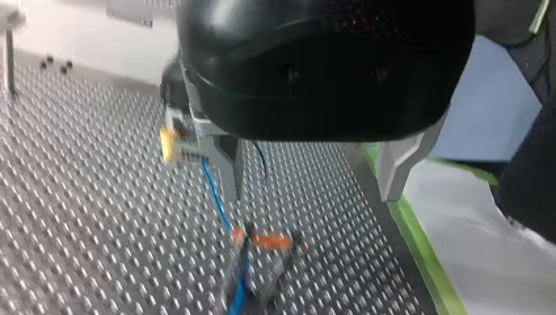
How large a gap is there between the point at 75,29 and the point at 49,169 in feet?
1.321

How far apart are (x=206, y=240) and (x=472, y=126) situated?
78.2 centimetres

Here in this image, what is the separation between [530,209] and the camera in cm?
74.7

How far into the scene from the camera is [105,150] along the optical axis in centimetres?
50.2

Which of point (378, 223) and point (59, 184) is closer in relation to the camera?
point (59, 184)

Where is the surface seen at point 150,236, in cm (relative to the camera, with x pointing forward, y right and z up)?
(40.3, -13.3, -6.8)

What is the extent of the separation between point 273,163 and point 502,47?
92.4 cm

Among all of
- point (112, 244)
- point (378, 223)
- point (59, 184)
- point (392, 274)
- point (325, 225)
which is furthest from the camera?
point (378, 223)

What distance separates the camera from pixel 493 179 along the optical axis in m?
0.880

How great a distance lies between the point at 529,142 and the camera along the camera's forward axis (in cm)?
75.9

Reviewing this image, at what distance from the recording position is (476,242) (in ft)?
2.023

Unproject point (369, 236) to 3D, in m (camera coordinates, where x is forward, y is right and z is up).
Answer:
(0.524, 0.114, -0.088)

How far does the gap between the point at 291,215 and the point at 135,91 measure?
355 millimetres

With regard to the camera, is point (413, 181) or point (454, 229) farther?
point (413, 181)

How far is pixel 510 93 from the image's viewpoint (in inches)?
40.68

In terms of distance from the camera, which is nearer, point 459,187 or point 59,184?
point 59,184

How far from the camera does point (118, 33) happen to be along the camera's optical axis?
0.752 meters

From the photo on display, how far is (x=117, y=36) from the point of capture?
74.8 cm

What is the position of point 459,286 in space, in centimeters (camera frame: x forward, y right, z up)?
(49.8, 22.0, -14.5)

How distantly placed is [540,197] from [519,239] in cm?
9.4

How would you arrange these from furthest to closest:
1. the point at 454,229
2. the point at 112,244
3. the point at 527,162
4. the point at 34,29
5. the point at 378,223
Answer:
the point at 527,162 → the point at 34,29 → the point at 454,229 → the point at 378,223 → the point at 112,244

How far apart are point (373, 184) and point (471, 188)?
0.877 ft

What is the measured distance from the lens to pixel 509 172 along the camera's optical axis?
80.4 centimetres
